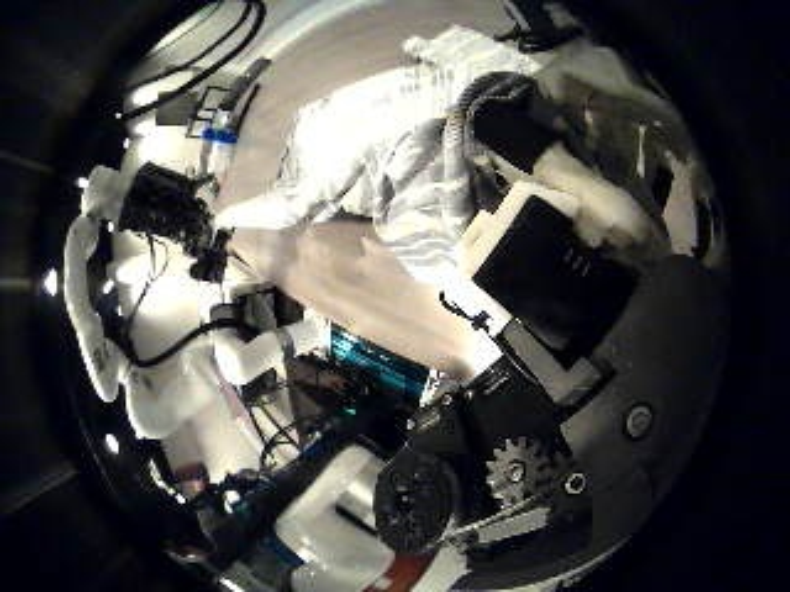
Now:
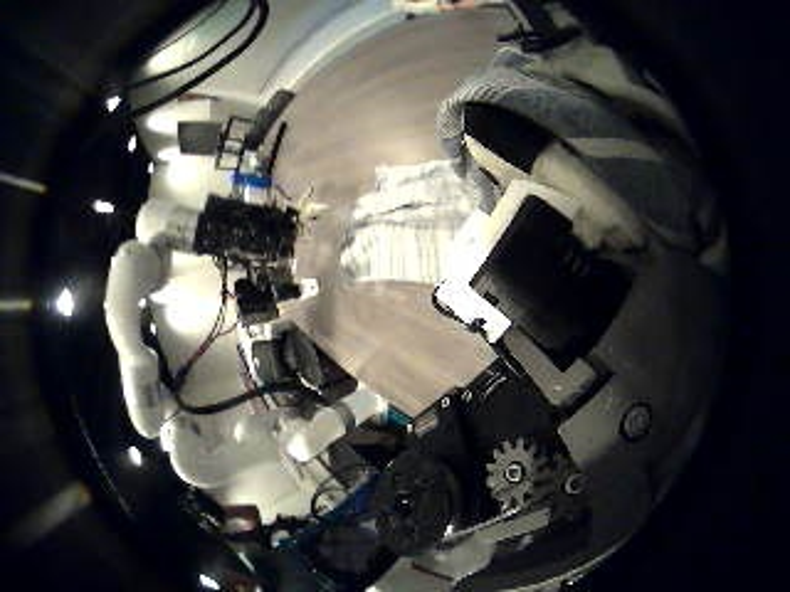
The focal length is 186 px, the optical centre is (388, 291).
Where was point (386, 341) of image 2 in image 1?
[321, 248]
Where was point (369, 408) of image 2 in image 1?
[312, 338]
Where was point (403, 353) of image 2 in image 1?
[335, 255]
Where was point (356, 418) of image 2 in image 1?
[297, 344]
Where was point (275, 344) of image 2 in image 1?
[234, 308]
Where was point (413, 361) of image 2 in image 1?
[344, 260]
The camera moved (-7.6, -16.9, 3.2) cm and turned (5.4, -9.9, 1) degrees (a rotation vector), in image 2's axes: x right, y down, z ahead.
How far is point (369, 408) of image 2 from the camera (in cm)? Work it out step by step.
Match in image 1: (312, 338)
Lens distortion: too large to triangulate
Estimated depth ≈ 51.5 cm
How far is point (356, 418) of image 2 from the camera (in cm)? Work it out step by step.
Match in image 1: (297, 344)
Lens distortion: too large to triangulate
Estimated depth ≈ 47.6 cm
